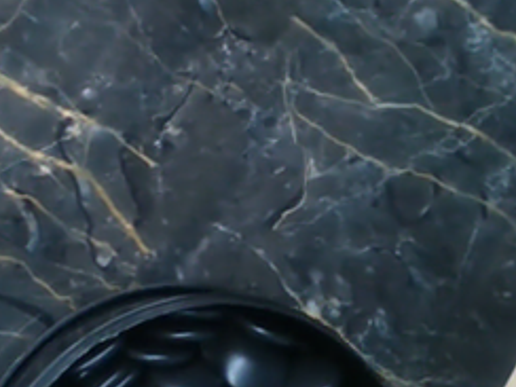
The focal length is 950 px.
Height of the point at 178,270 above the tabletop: 0.0 centimetres.
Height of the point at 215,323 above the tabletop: 4.3 centimetres.
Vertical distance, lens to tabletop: 29.7 centimetres.
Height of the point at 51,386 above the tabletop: 5.1 centimetres.
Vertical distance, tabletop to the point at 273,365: 4.2 centimetres.
